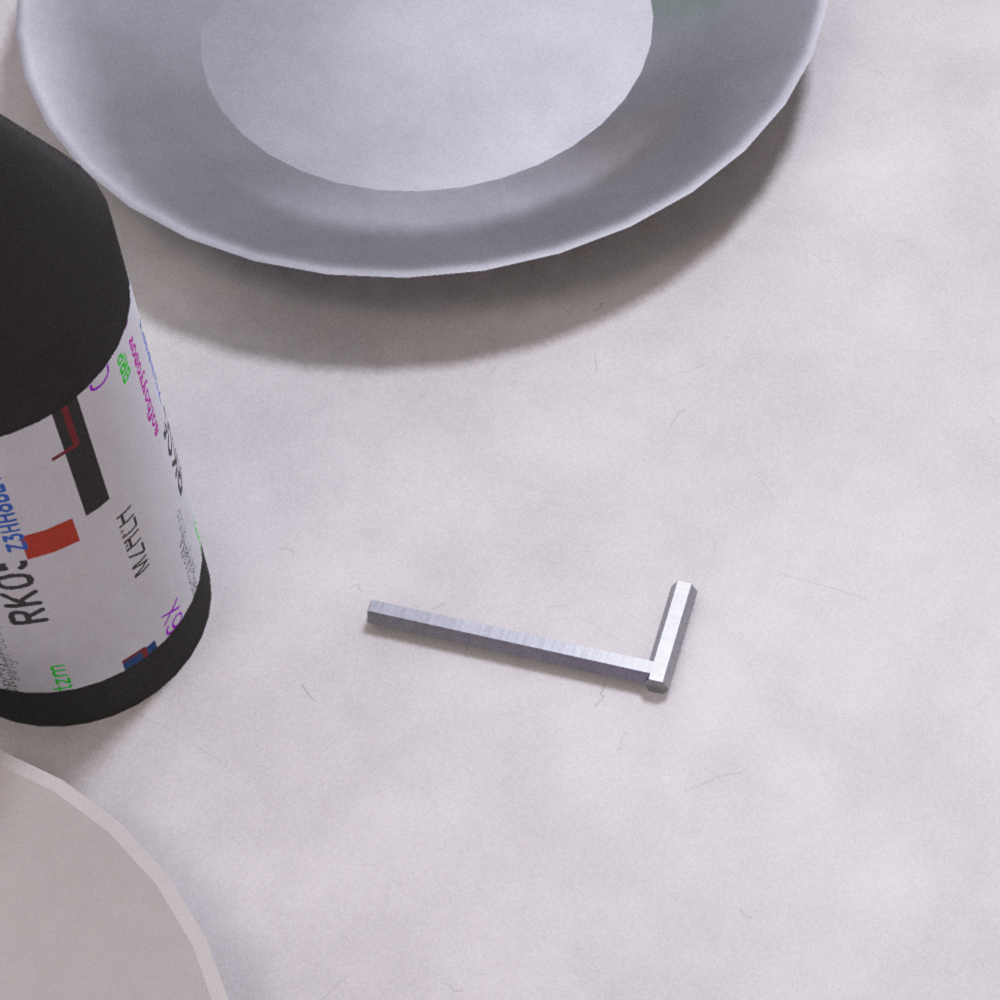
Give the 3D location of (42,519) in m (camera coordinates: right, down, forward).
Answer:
(-0.090, 0.004, 0.472)

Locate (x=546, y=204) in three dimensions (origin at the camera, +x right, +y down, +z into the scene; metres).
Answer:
(0.012, -0.074, 0.600)

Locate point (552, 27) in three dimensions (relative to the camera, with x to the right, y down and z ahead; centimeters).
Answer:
(1.4, -12.8, 64.9)

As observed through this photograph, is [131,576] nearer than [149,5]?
Yes

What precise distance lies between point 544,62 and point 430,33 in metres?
0.033

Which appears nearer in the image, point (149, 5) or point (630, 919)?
point (630, 919)

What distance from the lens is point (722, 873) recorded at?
504mm

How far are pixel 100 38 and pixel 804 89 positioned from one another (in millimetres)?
188

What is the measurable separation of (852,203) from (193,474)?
18.2 centimetres

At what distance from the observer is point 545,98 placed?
2.078 feet

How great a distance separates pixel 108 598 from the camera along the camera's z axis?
502 mm

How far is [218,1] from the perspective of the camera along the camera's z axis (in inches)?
26.04

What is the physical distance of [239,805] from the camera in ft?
1.706

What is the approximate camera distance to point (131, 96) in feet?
2.066

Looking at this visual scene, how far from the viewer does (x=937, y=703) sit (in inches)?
20.69

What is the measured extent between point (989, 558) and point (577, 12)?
201 mm

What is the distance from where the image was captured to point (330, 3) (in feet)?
2.161

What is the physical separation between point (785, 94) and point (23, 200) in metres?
0.236

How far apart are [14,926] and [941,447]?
0.238 metres

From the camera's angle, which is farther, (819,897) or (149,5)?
(149,5)

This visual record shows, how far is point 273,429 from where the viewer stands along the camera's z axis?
1.900 ft
